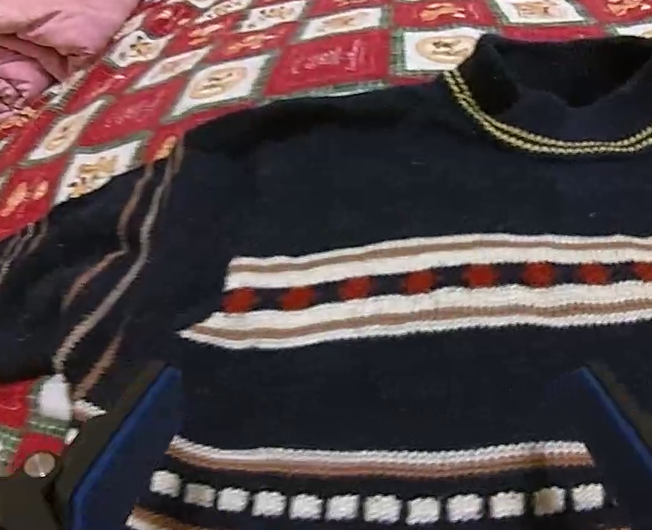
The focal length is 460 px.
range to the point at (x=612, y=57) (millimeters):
211
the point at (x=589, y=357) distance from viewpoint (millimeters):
134
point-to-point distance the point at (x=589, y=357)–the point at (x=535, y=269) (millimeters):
42
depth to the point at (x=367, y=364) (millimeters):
153
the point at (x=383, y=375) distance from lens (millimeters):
149
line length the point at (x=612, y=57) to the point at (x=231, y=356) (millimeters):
259
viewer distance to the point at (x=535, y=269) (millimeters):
161
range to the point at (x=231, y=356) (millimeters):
165
